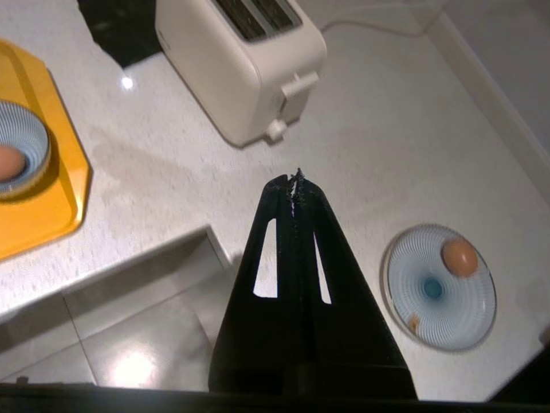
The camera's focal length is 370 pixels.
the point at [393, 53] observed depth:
69 cm
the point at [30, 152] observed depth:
43 cm
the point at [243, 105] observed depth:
44 cm
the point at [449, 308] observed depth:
54 cm
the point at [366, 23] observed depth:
70 cm
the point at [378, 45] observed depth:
69 cm
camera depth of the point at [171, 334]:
117 cm
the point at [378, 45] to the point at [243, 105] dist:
37 cm
